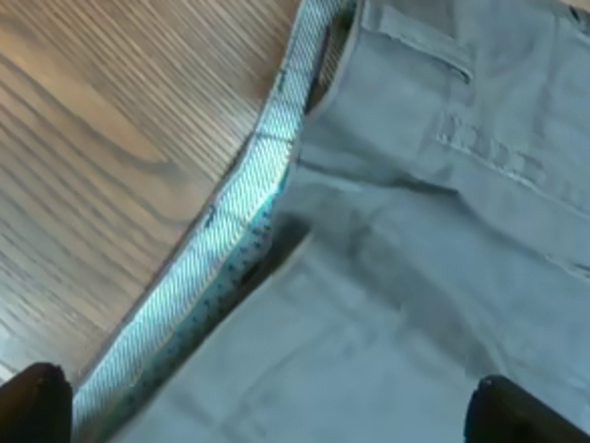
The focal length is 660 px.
**Question:** I'm trying to figure out if the spot at <540, 417> or the spot at <574, 103> is closer to the camera. Which?
1. the spot at <574, 103>
2. the spot at <540, 417>
**Answer:** 2

**Question:** Guess how far the spot at <361, 299> is from the lens.
1. 32.3 cm
2. 20.4 cm
**Answer:** 1

**Question:** what is distance between the spot at <460, 297> and the spot at <524, 407>
1. 47.6 cm
2. 25.5 cm
3. 89.0 cm
4. 13.7 cm
**Answer:** 2

